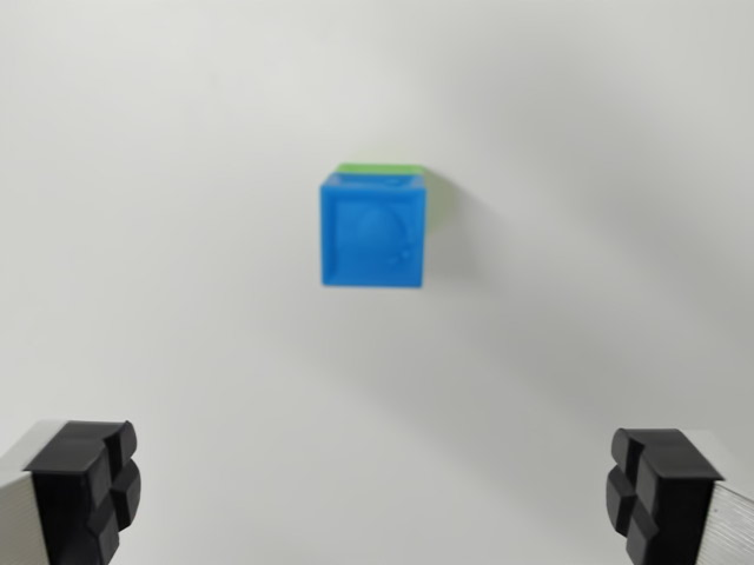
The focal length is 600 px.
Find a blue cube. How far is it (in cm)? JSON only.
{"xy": [372, 212], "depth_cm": 30.4}
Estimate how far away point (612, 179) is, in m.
0.40
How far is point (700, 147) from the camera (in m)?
0.39
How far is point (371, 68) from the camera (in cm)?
38.1
